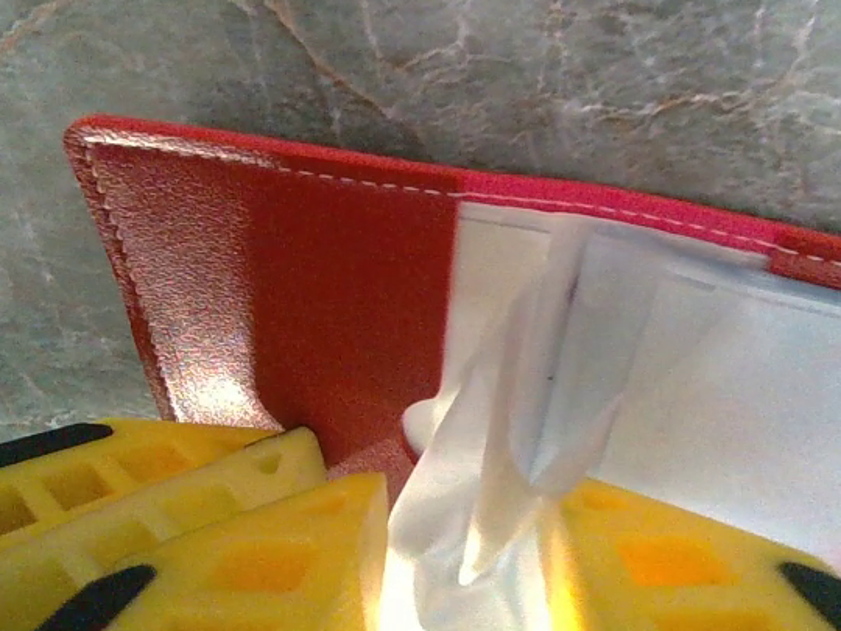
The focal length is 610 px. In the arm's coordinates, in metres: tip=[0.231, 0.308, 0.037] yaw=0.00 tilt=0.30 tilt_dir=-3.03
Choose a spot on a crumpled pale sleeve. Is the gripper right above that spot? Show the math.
Crumpled pale sleeve: at (503, 447)
Going straight down, the gripper lands at: (483, 444)
Error right in the picture ≈ 0.003 m
Error up in the picture ≈ 0.000 m
Picture right, in the arm's axes = (cos(yaw), sin(yaw)) = (cos(0.00), sin(0.00)) = (1.000, 0.000)
Picture up, in the arm's axes = (-sin(yaw), cos(yaw)) = (0.000, 1.000)
Move = error right × picture right + error up × picture up = 0.003 × (1.000, 0.000) + 0.000 × (0.000, 1.000) = (0.003, 0.000) m
Goal = tip + move = (0.231, 0.308) + (0.003, 0.000) = (0.234, 0.308) m
Length of the move = √(0.003² + 0.000²) = 0.003 m
Lined up (within 0.02 m)? 0.003 < 0.02, so yes
